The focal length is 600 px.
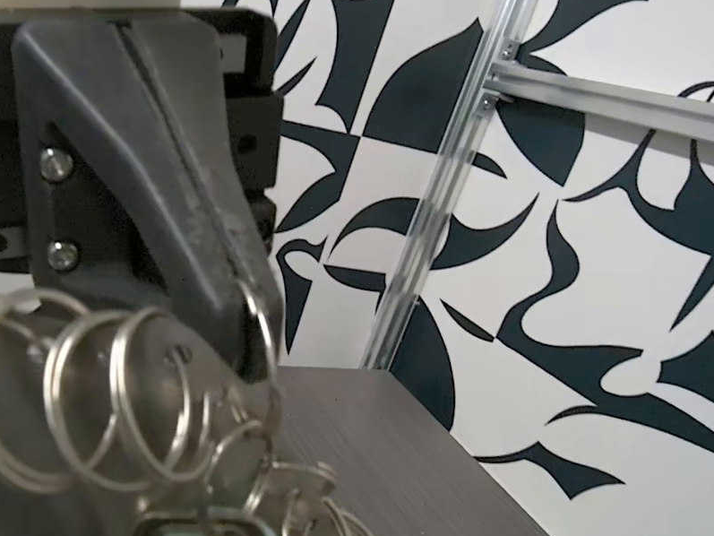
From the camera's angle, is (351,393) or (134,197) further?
(351,393)

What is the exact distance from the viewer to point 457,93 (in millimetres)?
864

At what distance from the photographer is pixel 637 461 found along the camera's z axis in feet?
2.226

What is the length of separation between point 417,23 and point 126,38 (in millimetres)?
716

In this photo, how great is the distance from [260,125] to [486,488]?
0.634 meters

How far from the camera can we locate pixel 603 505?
699mm

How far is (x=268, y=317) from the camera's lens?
0.093 metres

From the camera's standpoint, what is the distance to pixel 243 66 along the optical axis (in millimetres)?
169

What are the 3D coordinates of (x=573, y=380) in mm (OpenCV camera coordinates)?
(223, 117, 740)

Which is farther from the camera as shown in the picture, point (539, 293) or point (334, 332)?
point (334, 332)

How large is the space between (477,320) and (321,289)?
207mm

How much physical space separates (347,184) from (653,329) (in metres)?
0.369

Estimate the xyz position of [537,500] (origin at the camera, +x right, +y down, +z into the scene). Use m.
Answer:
(0.192, 0.248, 0.754)

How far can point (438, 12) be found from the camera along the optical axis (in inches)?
31.45

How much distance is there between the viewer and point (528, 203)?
2.646 feet

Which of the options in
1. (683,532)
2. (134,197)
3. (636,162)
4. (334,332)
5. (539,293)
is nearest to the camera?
(134,197)

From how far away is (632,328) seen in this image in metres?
0.700

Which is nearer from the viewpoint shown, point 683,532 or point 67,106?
point 67,106

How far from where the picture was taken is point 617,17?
0.747m

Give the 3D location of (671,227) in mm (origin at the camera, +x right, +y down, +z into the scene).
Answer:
(289, -36, 681)

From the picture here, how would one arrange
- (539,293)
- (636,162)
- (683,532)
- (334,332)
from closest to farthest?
(683,532), (636,162), (539,293), (334,332)

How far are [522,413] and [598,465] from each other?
98 mm

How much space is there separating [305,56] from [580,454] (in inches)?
20.24
